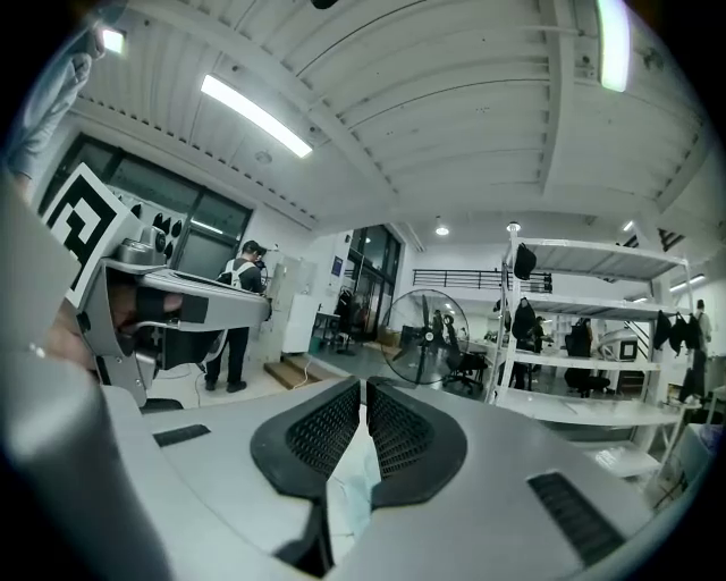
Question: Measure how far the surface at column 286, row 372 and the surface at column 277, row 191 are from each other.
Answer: I get 2.93 m.

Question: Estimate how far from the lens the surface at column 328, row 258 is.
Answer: Roughly 3.82 m.

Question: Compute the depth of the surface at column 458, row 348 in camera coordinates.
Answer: Depth: 1.30 m.

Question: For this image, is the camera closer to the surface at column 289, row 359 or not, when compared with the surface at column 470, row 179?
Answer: No

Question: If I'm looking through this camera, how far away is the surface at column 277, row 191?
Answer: The camera is 2.49 m from the surface at column 277, row 191.

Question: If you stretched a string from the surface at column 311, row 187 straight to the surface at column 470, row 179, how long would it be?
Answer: Approximately 2.23 m.

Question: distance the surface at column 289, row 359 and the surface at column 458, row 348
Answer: 2.45 m

